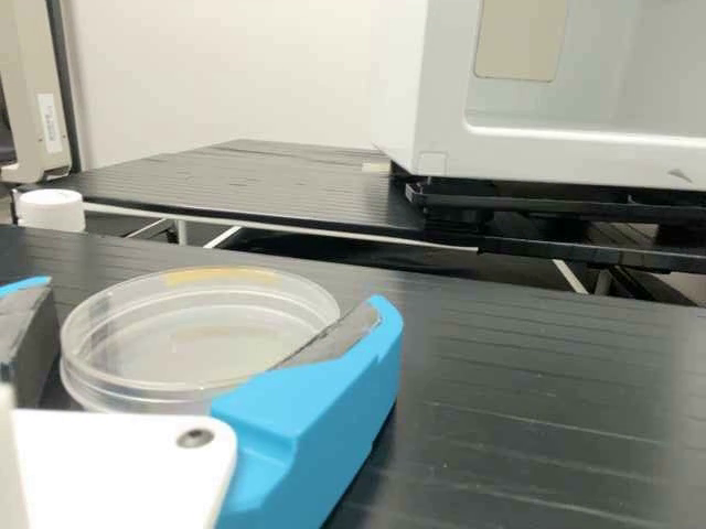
Find the distance between the point at 501,140 and the point at 661,149. Use mm. Digits only. 105
If I'm looking through this camera, how far away is the point at 661,149, in mm? Digits only. 333
So how far away from us is the point at 501,140 in this picture, in mm? Digits only. 342
